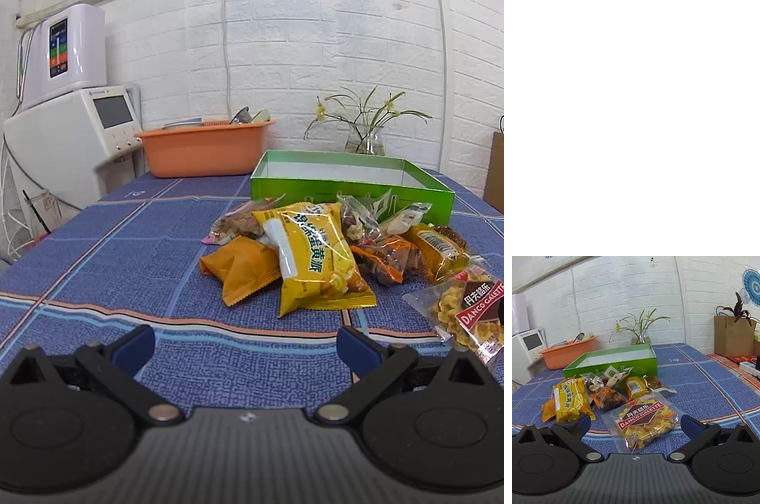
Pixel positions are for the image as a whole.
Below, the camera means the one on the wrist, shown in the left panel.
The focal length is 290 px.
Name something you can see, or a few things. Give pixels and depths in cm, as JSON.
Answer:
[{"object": "orange plastic basin", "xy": [207, 149], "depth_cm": 59.5}, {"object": "plain orange foil sachet", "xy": [242, 269], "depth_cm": 25.1}, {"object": "blue checked tablecloth", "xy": [86, 248], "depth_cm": 36.0}, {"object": "yellow egg-yolk pie packet", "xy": [313, 255], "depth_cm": 24.2}]

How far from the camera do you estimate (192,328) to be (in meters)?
0.23

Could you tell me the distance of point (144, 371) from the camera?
18.7cm

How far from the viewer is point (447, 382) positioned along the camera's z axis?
6.1cm

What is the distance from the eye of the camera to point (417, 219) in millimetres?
260

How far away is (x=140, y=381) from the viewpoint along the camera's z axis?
179 millimetres

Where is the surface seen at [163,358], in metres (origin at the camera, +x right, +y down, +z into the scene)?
(-0.066, 0.079, 0.199)

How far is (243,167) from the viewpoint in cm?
62.7

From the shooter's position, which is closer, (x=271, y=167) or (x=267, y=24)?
(x=271, y=167)

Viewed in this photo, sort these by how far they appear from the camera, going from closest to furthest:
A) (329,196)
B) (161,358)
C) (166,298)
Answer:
(161,358)
(166,298)
(329,196)

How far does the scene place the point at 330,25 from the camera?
61.3 centimetres

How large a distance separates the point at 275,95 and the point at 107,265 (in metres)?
0.68

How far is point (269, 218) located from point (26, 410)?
0.775 ft

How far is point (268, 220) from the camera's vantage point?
0.849 feet

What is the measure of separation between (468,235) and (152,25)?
0.99 meters

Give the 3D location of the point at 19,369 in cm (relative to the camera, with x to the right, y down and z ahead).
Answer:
(-7.2, 3.6, 6.2)

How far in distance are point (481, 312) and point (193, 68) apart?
0.89 meters

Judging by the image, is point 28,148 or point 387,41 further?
point 28,148
